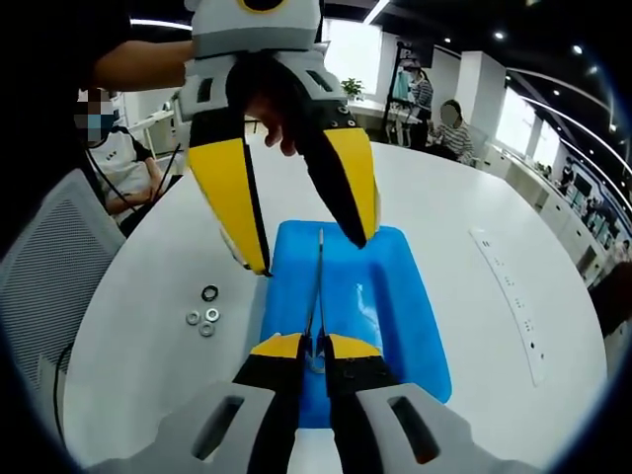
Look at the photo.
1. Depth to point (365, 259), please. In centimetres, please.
22.2 centimetres.
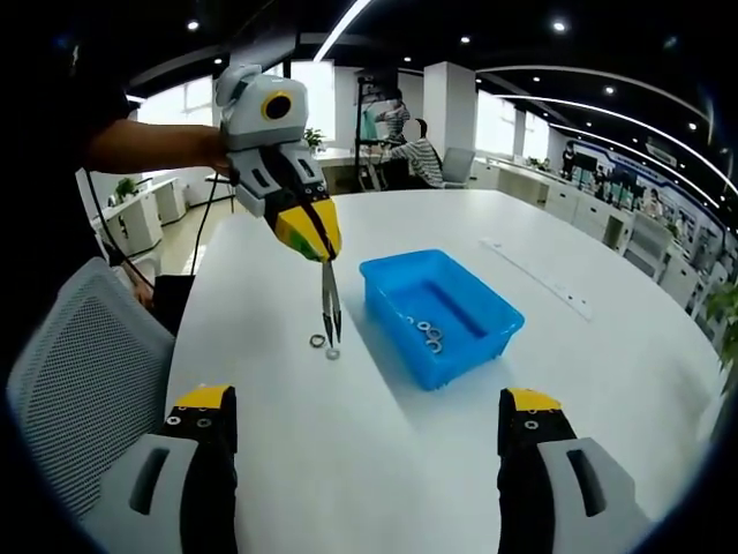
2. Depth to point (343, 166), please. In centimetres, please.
255.7 centimetres.
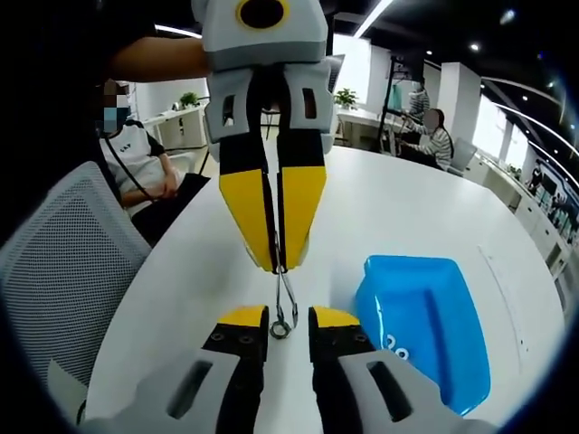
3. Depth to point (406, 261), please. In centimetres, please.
16.0 centimetres.
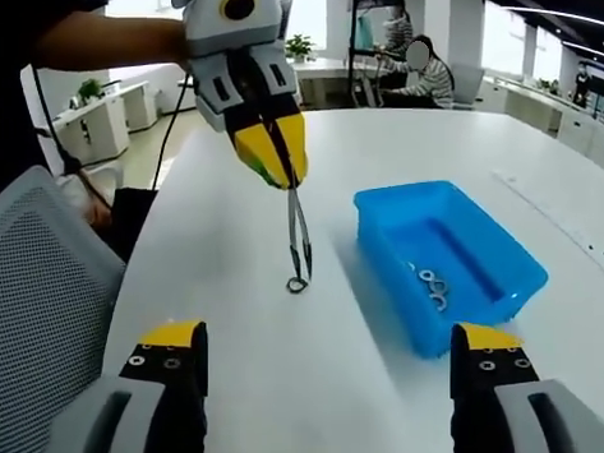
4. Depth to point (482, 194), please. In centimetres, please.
34.5 centimetres.
